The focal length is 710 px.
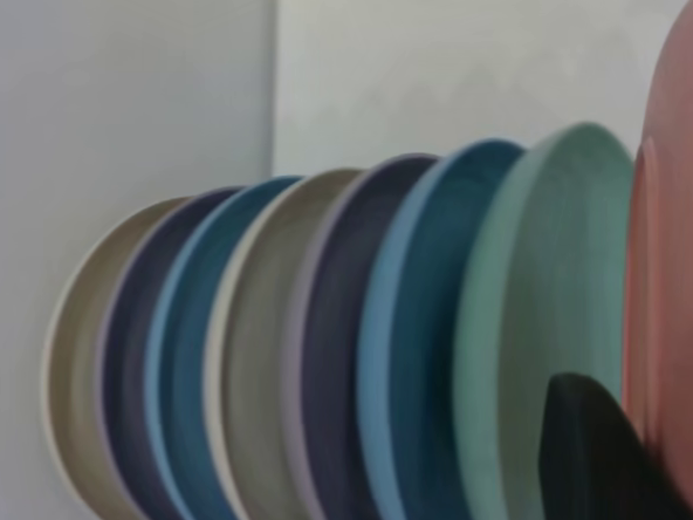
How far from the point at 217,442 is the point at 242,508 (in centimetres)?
2.9

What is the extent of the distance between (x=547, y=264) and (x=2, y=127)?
303 millimetres

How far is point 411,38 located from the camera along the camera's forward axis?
480 mm

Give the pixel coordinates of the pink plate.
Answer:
(681, 268)

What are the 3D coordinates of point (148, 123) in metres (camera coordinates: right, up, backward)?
(-0.128, 0.088, -0.466)

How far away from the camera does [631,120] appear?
1.291 ft

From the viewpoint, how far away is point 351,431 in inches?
10.57

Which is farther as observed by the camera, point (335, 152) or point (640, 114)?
point (335, 152)

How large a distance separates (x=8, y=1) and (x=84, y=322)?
19.6cm

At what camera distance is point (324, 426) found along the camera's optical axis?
0.854 ft

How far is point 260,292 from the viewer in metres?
0.298

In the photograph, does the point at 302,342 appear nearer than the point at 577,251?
Yes

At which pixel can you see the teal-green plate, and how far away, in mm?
(553, 314), 279 mm

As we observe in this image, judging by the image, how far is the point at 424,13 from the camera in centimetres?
47.6

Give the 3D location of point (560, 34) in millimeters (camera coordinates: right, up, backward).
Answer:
(124, 132, -421)

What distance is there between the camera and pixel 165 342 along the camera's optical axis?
297mm

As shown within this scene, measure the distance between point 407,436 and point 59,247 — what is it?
0.884ft

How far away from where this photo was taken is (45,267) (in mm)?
412

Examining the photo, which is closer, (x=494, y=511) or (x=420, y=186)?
(x=494, y=511)
